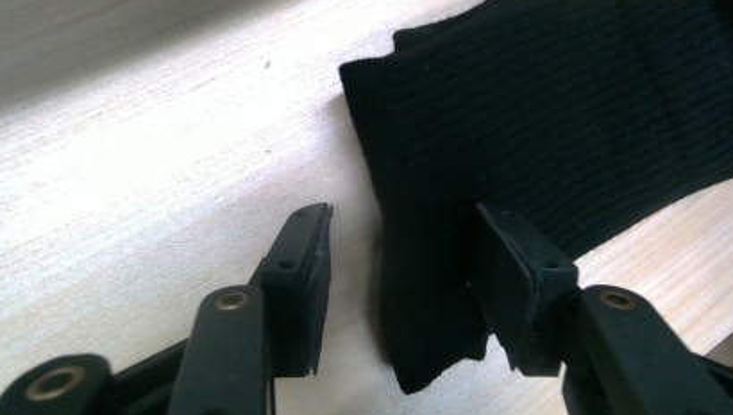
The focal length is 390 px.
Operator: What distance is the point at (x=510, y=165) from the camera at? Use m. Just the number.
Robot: 0.094
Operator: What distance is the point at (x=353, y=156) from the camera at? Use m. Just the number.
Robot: 0.116
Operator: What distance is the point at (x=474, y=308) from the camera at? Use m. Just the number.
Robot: 0.096
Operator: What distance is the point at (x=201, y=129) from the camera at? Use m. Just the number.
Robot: 0.105
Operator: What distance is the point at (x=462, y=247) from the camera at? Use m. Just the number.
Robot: 0.094
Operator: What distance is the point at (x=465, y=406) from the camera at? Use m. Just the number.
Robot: 0.125
